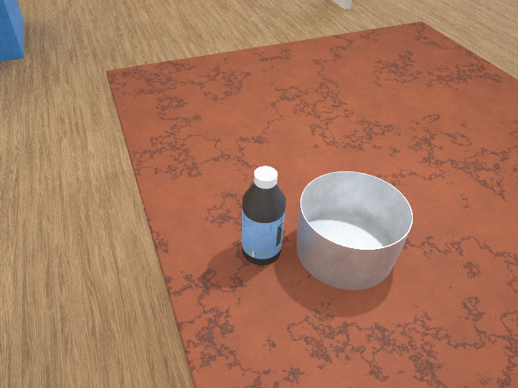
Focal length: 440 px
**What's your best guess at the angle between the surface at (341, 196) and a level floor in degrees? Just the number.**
88

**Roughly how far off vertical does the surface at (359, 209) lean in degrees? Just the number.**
3

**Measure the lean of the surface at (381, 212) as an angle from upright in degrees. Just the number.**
2

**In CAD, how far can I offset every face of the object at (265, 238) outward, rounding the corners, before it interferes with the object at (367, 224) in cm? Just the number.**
2.1

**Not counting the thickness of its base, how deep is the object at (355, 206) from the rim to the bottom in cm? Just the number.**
8.6

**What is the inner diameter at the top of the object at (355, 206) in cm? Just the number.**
15.0

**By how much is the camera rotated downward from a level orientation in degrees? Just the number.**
43

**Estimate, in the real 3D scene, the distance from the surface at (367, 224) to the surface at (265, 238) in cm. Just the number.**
19.3

